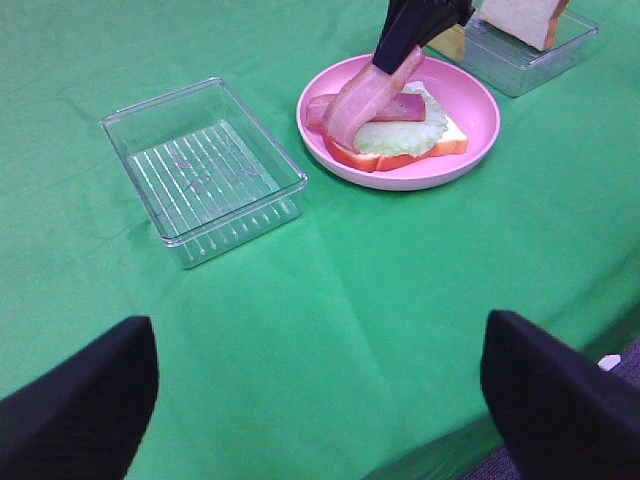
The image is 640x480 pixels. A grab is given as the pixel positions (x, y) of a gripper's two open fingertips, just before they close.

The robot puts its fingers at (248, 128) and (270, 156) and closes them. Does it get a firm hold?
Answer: No

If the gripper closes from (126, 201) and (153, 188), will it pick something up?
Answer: Yes

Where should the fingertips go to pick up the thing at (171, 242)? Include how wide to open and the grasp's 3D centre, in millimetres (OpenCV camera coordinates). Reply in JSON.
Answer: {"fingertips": [[237, 153], [278, 130]], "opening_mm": 52, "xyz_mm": [-61, -78, 507]}

